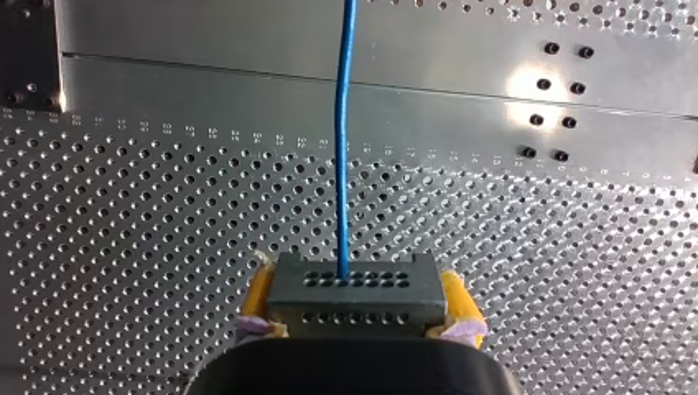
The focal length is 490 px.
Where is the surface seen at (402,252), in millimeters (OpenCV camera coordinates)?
(50, 40, 483)

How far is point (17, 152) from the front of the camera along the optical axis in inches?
17.61

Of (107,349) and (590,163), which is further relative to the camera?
(107,349)

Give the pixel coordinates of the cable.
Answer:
(343, 148)

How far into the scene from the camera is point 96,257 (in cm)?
48.0

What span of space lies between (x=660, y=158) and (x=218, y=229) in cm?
41.6

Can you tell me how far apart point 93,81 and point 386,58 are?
253mm

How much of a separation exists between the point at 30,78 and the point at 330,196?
276mm

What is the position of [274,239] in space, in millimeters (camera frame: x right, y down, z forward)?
(-74, 27, 476)

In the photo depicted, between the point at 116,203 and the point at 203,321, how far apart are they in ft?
0.472

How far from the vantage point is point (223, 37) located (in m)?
0.419

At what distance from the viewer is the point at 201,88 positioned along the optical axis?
1.417ft

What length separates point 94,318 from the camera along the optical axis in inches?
19.71

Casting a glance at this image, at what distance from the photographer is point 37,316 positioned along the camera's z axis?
0.499 m

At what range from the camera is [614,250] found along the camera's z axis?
484 mm

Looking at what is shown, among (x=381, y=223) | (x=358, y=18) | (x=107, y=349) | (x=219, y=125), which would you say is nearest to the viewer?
(x=358, y=18)

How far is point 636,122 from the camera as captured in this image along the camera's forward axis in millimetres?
444

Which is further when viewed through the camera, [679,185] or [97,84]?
[679,185]
